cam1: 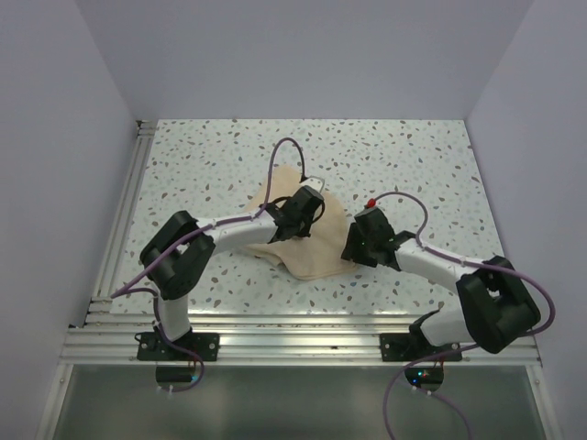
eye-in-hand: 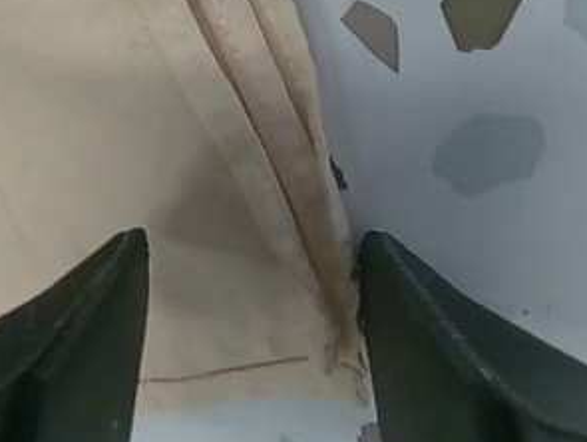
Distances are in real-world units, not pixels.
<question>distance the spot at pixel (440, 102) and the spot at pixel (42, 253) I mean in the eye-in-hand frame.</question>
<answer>9.1 cm.</answer>
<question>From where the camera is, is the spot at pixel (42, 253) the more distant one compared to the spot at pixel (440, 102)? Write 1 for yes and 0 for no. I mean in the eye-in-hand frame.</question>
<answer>1</answer>
